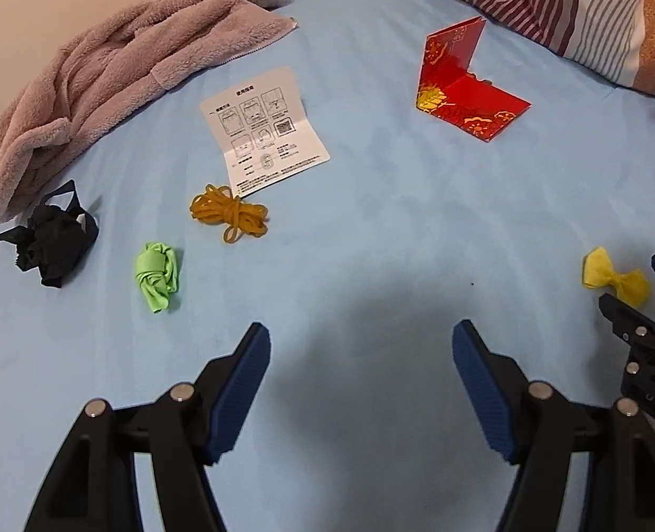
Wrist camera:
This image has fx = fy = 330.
What distance is the spot at (552, 58) from the camera at?
A: 13.1 cm
B: 27.7 cm
C: 6.1 cm
B

Which one is more in the foreground, the spot at (125, 268) or the spot at (402, 238)?
A: the spot at (125, 268)
B: the spot at (402, 238)
B

Give the depth of the spot at (340, 343) relative to the camera.
A: 60.8 cm
B: 34.4 cm
C: 19.5 cm
D: 11.0 cm
C

